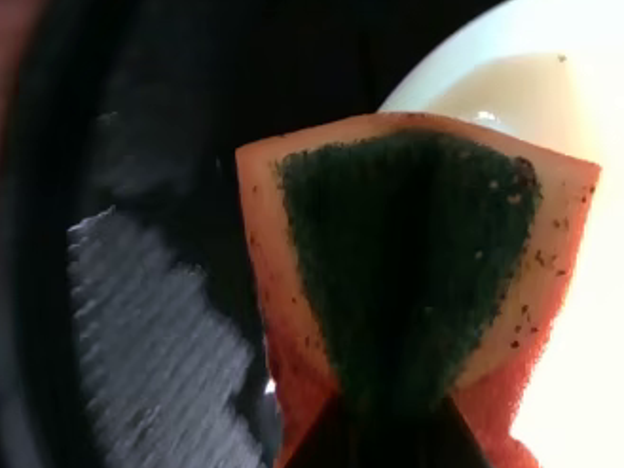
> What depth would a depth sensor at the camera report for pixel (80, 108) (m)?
0.169 meters.
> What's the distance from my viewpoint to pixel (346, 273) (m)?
0.082 meters.
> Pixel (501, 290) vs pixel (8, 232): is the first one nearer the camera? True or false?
True.
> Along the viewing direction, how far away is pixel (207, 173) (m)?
0.176 meters.
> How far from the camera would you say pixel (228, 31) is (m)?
0.170 meters.
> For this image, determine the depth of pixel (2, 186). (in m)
0.170 meters.
